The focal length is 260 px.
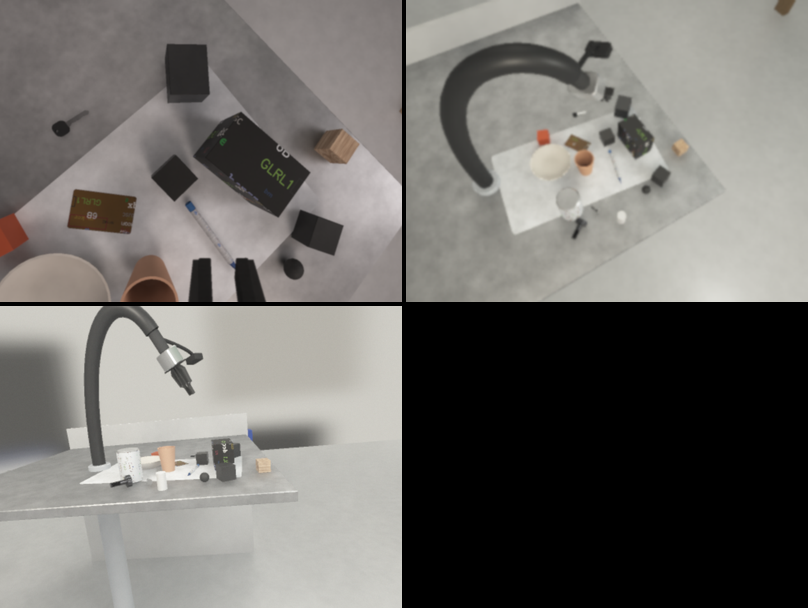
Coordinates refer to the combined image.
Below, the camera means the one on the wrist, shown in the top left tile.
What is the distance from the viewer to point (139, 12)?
0.379 m

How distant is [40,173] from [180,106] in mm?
215

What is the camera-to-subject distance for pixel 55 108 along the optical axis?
1.169ft

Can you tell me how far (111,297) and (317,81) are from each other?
1410mm

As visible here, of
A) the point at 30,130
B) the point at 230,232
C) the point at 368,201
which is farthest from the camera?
the point at 368,201

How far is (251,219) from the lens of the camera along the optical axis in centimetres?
40.8

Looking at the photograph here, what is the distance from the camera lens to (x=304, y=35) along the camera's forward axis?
4.559ft

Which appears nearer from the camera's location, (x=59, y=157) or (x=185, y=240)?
(x=59, y=157)

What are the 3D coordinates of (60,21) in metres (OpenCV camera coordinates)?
(-0.195, -0.179, 0.359)

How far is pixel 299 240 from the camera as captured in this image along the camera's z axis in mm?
397

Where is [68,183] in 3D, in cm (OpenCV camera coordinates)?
(-18.3, 4.5, 35.8)

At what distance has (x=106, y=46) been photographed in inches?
14.57

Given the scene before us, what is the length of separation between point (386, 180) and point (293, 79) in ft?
0.808

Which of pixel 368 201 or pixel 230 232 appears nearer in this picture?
pixel 230 232

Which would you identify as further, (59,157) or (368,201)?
(368,201)

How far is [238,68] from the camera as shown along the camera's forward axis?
0.407 meters

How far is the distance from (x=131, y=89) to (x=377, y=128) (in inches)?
61.19

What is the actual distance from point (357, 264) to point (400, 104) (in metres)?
1.459

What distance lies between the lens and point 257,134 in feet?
1.023

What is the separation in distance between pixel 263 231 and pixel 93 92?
1.087ft

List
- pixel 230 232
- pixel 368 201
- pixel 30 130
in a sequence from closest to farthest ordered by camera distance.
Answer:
pixel 30 130
pixel 230 232
pixel 368 201

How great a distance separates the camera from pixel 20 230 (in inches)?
13.37

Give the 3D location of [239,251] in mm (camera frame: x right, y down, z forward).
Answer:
(61, 157, 404)
